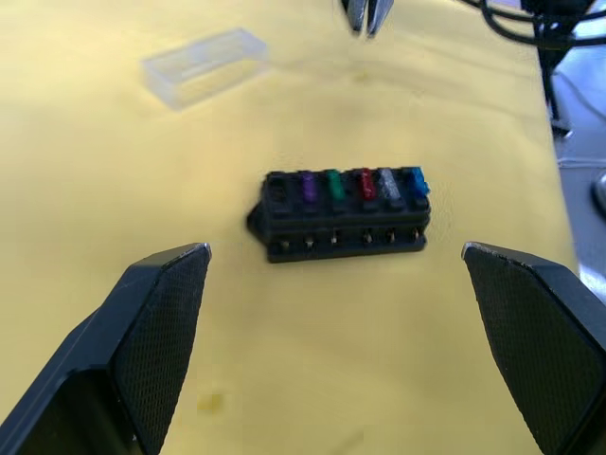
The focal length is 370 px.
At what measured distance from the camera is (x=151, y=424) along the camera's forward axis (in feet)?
0.21

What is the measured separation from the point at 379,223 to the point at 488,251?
107 millimetres

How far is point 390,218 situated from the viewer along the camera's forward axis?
19.6cm

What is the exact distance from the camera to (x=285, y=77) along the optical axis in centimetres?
30.9

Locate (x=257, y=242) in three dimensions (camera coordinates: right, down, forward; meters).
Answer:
(-0.027, 0.009, 0.213)

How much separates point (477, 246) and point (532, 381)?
0.03m

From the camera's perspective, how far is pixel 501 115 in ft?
1.02

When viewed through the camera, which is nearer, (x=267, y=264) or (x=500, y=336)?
(x=500, y=336)

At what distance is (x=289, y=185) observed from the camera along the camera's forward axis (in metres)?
0.20

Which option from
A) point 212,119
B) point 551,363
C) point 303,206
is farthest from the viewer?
point 212,119

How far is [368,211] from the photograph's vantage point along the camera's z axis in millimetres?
193

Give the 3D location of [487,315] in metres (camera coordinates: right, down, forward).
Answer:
(0.045, 0.022, 0.090)

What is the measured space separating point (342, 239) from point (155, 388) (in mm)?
142

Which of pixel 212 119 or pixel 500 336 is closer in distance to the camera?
pixel 500 336

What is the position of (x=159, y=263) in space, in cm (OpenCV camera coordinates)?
(-2.9, 0.8, 7.4)

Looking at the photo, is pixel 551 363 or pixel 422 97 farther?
pixel 422 97

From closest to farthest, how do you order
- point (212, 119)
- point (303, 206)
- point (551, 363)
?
point (551, 363), point (303, 206), point (212, 119)

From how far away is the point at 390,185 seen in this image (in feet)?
0.66

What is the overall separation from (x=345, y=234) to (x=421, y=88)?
0.628 ft

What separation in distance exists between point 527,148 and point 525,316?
10.40 inches

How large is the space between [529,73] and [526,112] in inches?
2.65

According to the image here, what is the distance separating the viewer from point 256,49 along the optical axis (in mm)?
327

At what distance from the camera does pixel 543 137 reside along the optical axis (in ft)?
0.98
